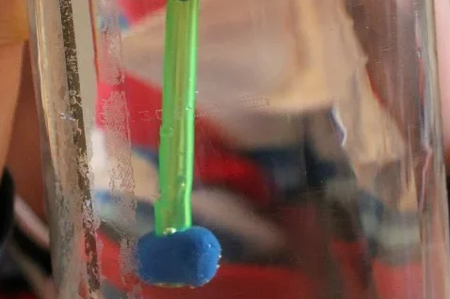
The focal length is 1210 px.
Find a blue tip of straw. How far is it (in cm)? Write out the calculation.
Location: (179, 258)
Opposite edges: (139, 261), (221, 253)
Span in the image = sqrt((221 - 139)**2 + (261 - 253)**2) = 82 px
Actual span ~ 1.6 cm
Distance = focal length * actual span / span in the image = 1210 * 1.6 / 82 = 23.6 cm
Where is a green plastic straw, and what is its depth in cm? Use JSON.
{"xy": [179, 102], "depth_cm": 23.3}
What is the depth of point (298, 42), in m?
0.24
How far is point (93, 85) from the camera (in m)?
0.24
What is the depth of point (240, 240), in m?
0.24
